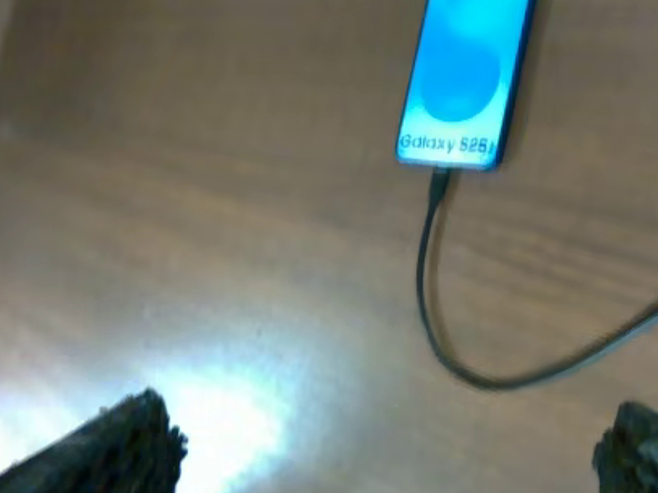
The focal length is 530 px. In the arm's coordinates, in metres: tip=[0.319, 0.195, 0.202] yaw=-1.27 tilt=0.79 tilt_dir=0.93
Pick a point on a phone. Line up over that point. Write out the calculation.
Phone: pixel (461, 93)
Spot straight below the gripper: (603, 363)
Error right in the picture ≈ -0.075 m
Error up in the picture ≈ 0.164 m
Picture right, in the arm's axes = (cos(yaw), sin(yaw)) = (cos(-1.27), sin(-1.27)) = (0.296, -0.955)
Picture up, in the arm's axes = (-sin(yaw), cos(yaw)) = (0.955, 0.296)
Move = error right * picture right + error up * picture up = -0.075 * (0.296, -0.955) + 0.164 * (0.955, 0.296) = (0.134, 0.120) m
Goal = tip + move = (0.319, 0.195) + (0.134, 0.120) = (0.453, 0.315) m
Distance to move = sqrt(0.134^2 + 0.120^2) = 0.180 m
Lined up before the move (within 0.02 m)? 0.180 >= 0.02, so no
